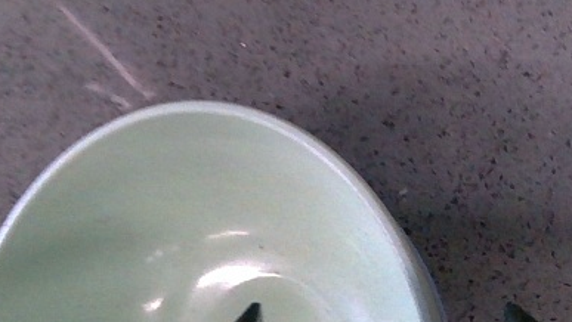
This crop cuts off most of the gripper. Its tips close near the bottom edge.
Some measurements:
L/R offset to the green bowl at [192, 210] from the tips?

The TCP must translate sideways to align with the green bowl at [192, 210], by 49 millimeters left.

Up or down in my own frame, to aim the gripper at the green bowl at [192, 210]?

For pointing at the green bowl at [192, 210], the required vertical shift in the gripper's frame is down.

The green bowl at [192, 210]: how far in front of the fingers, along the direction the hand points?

Counting only the direction the gripper points, the green bowl at [192, 210] is ahead of the jaw tips by 81 millimeters.

